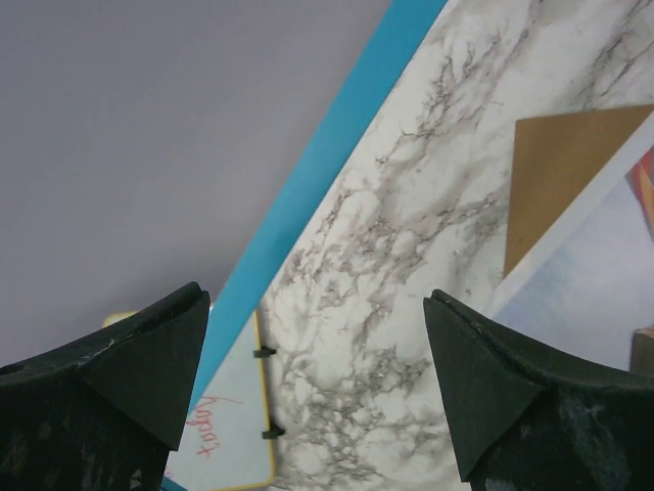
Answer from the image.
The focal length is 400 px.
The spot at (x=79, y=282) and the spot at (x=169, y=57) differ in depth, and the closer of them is the spot at (x=169, y=57).
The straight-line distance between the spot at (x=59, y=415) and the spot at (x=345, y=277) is 21 inches.
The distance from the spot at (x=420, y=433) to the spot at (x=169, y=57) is 21 inches.
